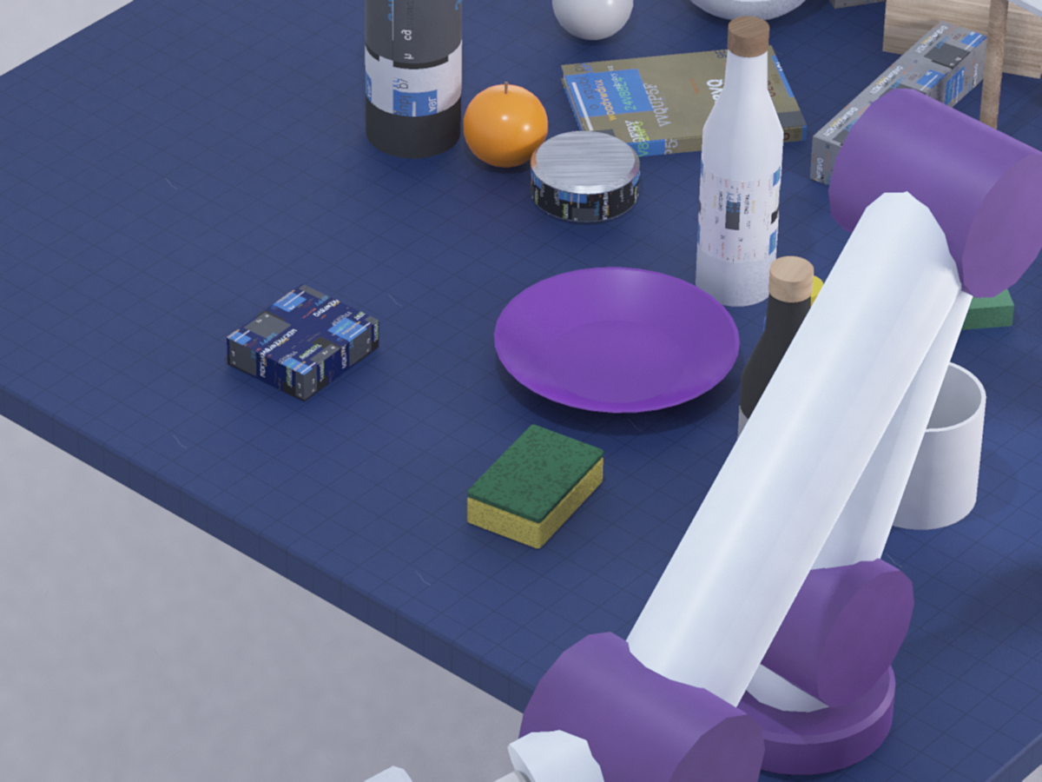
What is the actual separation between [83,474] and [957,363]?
55.54 inches

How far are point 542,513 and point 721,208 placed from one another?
33.0 centimetres

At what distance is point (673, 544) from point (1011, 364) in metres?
0.34

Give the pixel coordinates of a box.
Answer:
(302, 342)

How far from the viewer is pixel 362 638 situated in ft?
14.32

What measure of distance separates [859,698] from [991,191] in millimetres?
382

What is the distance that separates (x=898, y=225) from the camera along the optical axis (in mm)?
2856

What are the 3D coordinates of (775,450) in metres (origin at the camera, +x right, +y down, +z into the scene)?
(0.156, 0.036, 2.777)

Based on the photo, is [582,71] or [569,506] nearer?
[569,506]

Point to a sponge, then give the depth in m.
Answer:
(535,486), 3.208 m

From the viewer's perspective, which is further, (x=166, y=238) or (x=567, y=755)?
(x=166, y=238)

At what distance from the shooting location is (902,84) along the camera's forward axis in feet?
11.84

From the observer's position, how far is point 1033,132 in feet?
11.92

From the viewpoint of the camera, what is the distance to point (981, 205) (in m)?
2.84

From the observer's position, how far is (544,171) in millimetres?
3514

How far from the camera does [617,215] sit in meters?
3.52

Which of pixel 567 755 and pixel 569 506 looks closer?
pixel 567 755

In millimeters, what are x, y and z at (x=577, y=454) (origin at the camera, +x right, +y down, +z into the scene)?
(40, 46, 3238)

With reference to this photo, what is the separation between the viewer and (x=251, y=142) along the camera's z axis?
141.83 inches
